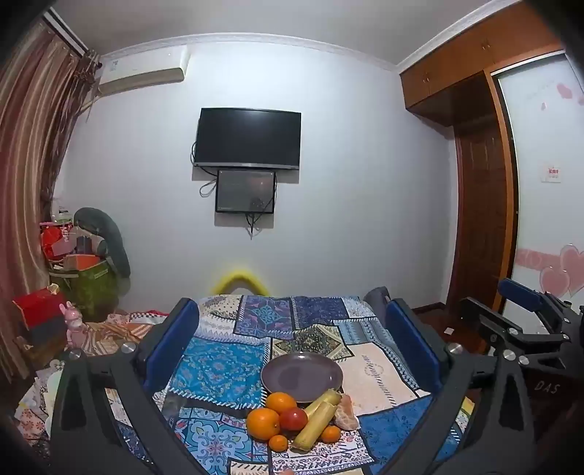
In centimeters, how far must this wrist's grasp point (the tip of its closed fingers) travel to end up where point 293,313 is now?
74.1

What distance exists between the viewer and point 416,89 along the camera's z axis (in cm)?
150.2

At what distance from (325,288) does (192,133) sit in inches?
60.35

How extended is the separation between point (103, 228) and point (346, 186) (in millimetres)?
1827

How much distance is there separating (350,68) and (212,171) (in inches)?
59.71

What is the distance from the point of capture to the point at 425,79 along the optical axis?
134.5 cm

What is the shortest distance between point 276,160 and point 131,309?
5.318 ft

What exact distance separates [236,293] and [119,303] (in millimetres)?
1035

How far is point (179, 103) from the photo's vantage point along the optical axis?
4.352ft

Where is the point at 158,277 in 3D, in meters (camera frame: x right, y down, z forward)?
(-0.992, 0.309, 1.420)

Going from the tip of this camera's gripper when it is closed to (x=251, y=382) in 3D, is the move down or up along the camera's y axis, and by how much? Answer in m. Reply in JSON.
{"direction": "down", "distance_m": 0.302}

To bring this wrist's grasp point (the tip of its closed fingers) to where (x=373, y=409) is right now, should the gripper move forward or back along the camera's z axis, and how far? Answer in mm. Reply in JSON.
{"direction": "forward", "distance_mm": 219}

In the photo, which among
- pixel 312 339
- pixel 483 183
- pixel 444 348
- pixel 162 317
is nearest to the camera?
pixel 444 348

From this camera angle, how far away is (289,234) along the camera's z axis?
63.14 inches

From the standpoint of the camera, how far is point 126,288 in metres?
1.365

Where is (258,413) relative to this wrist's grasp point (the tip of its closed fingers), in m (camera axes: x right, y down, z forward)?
(-0.059, 0.276, 0.169)

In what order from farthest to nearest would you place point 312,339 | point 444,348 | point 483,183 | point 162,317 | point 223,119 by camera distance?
point 483,183, point 223,119, point 162,317, point 312,339, point 444,348

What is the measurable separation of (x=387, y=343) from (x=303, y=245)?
42.23 inches

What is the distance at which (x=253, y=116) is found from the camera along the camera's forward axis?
4.570 ft

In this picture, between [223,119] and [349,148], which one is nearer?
[223,119]

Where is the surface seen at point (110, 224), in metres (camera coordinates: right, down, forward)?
(-1.281, -0.082, 1.185)

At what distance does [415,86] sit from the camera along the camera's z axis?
4.926 feet

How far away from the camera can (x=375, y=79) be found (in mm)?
1626

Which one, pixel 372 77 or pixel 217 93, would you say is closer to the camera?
pixel 217 93

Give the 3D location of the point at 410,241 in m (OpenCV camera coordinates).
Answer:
(1.069, 0.050, 1.847)

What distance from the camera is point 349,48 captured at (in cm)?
146.3
